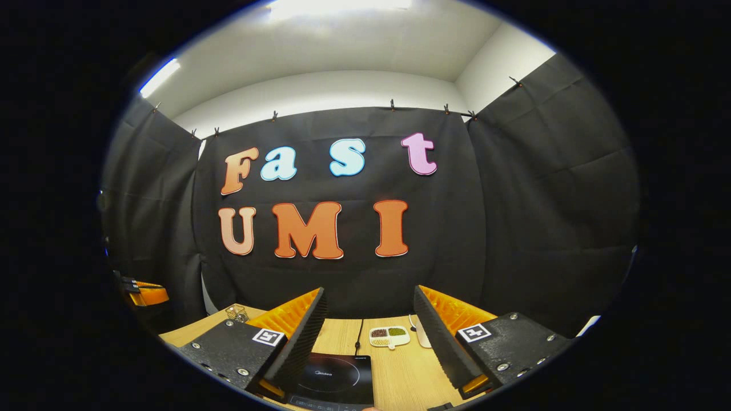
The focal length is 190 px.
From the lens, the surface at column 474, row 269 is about 86.7 cm away.
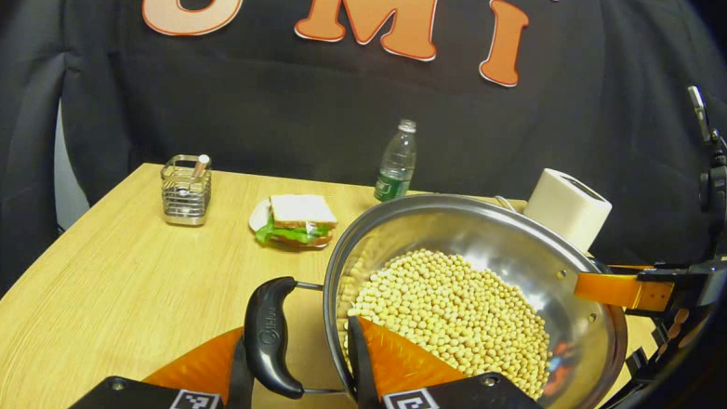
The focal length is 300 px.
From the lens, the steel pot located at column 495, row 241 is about 30.1 cm away.
